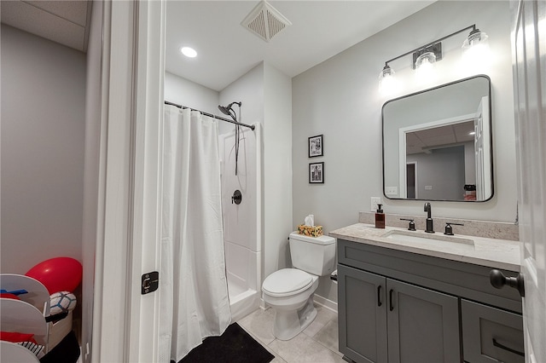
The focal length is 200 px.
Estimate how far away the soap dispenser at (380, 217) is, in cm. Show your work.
Edges: (380, 203), (379, 228)
Real size ~ 20.0 cm
Apparent size = sqrt((380 - 379)**2 + (228 - 203)**2) = 25 px
Depth = focal length * real size / apparent size = 200 * 20.0 / 25 = 160.0 cm
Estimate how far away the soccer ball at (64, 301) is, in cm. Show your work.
Edges: (49, 303), (76, 303)
Real size ~ 18.0 cm
Apparent size = 76 - 49 = 27 px
Depth = focal length * real size / apparent size = 200 * 18.0 / 27 = 133.3 cm
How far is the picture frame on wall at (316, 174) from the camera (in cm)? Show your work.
Edges: (316, 162), (316, 183)
Real size ~ 22.8 cm
Apparent size = 183 - 162 = 21 px
Depth = focal length * real size / apparent size = 200 * 22.8 / 21 = 217.1 cm
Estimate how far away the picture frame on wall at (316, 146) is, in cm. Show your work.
Edges: (315, 135), (316, 157)
Real size ~ 23.4 cm
Apparent size = sqrt((316 - 315)**2 + (157 - 135)**2) = 22 px
Depth = focal length * real size / apparent size = 200 * 23.4 / 22 = 212.7 cm
